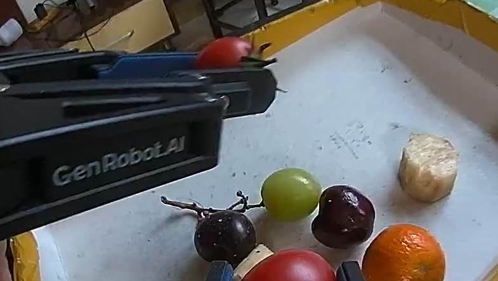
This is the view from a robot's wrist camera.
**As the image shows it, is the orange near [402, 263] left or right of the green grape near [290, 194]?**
right

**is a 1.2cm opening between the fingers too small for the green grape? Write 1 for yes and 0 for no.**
1

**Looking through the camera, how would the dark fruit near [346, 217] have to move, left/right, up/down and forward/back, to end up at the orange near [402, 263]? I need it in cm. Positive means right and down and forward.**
(+1.8, +1.5, -2.6)

